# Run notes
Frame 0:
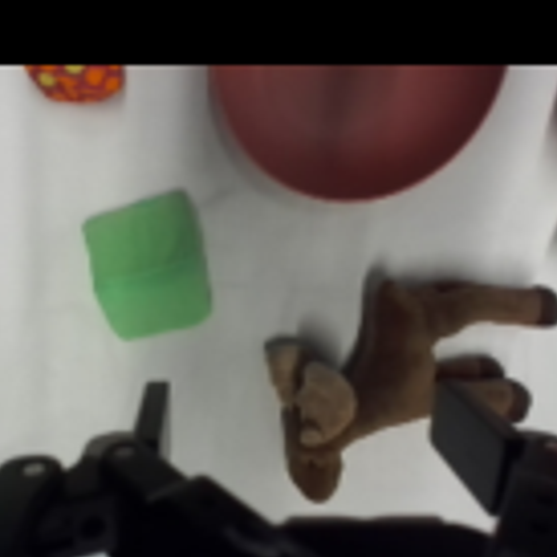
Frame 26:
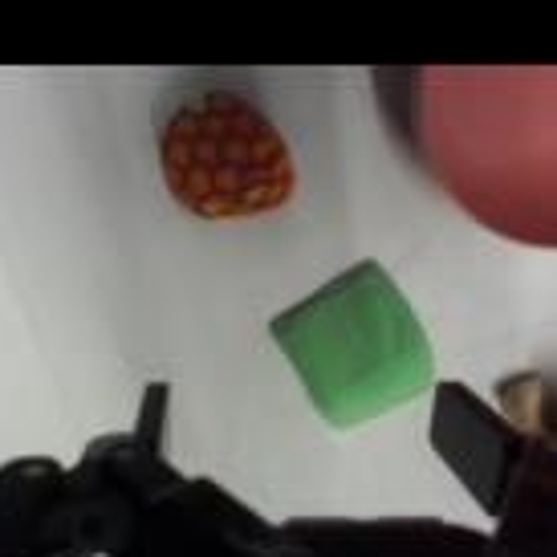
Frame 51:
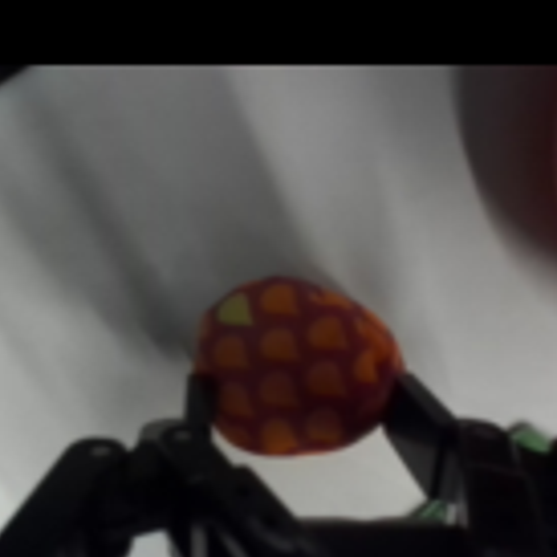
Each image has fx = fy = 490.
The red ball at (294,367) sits 143 mm from the camera.
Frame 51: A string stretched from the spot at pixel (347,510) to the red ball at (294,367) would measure 107 mm.
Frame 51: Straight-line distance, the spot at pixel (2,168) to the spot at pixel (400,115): 135 mm.
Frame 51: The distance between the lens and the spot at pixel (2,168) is 160 mm.
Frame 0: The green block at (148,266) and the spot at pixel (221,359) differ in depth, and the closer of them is the green block at (148,266).
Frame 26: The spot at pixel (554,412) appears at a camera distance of 366 mm.
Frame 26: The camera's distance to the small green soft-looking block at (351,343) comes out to 309 mm.
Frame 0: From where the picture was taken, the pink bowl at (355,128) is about 373 mm away.
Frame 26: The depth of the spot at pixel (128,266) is 308 mm.
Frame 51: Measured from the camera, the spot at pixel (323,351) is 145 mm away.
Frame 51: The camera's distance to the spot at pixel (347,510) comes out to 214 mm.
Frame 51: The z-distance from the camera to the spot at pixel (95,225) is 169 mm.
